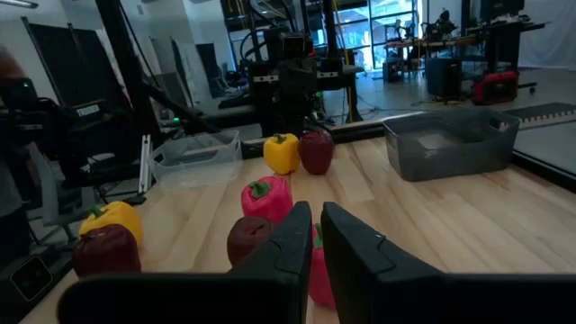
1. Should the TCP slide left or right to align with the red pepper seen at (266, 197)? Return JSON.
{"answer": "left"}
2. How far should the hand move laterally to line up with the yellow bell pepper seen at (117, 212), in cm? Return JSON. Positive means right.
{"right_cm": -25.2}
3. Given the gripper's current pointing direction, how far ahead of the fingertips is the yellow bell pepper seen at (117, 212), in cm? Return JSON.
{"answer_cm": 26.0}
